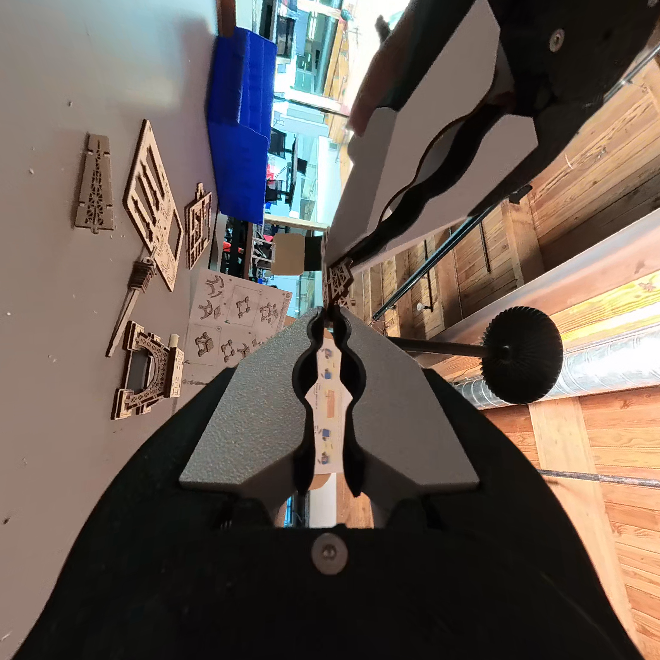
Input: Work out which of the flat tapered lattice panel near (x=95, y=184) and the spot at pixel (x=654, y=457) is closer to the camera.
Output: the flat tapered lattice panel near (x=95, y=184)
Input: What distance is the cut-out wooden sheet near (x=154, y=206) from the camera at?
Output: 311 millimetres
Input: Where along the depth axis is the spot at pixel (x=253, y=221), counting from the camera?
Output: 777 millimetres
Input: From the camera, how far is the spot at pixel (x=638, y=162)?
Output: 2364 millimetres
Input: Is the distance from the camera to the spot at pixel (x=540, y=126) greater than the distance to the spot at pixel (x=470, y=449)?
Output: yes
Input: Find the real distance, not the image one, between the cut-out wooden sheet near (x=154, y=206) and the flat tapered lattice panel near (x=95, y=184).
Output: 130 millimetres
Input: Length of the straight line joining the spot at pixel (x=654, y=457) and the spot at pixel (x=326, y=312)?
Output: 3002 millimetres
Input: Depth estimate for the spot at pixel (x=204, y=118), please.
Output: 510 millimetres
